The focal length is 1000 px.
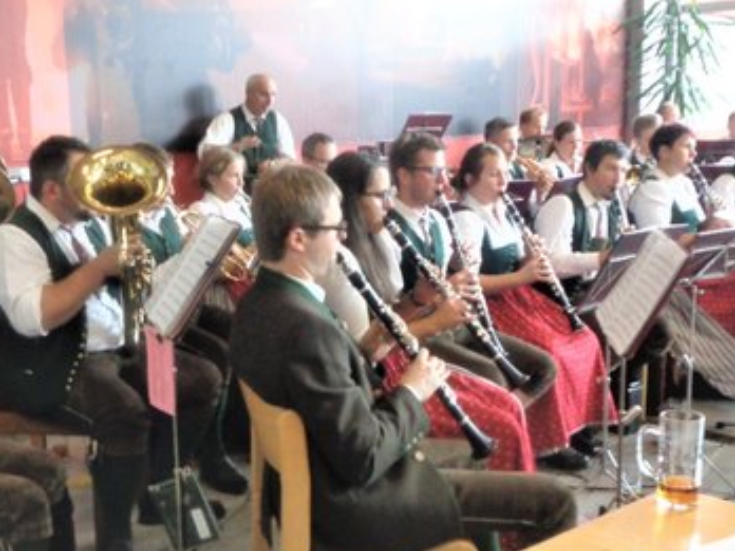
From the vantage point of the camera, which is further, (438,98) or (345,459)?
(438,98)

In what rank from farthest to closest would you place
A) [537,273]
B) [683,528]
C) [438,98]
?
[438,98]
[537,273]
[683,528]

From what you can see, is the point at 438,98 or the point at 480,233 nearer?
the point at 480,233

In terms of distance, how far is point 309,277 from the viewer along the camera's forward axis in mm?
2346

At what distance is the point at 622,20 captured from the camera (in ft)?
36.0

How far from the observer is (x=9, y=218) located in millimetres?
3176

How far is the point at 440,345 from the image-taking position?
3729 millimetres

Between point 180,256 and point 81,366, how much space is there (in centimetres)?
96

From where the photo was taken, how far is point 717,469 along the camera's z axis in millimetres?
4253

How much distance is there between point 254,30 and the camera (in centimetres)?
800

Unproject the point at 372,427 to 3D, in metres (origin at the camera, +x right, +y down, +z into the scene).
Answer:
(0.01, 0.33, 2.14)

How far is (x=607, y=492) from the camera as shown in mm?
4023

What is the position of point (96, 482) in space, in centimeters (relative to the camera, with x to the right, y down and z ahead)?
(-90, 69, 327)

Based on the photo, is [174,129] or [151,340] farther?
[174,129]

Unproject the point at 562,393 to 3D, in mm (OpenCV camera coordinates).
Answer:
(768, 467, 3942)

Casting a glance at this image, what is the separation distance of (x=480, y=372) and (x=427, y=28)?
20.3 ft

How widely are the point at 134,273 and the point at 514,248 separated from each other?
1746 millimetres

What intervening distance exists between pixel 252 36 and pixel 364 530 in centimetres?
638

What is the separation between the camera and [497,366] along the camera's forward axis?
3.67m

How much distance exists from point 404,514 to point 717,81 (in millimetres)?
10147

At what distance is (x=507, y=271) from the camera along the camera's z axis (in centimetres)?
423

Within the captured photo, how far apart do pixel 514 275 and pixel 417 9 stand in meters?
5.60

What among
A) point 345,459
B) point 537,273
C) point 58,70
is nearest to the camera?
point 345,459
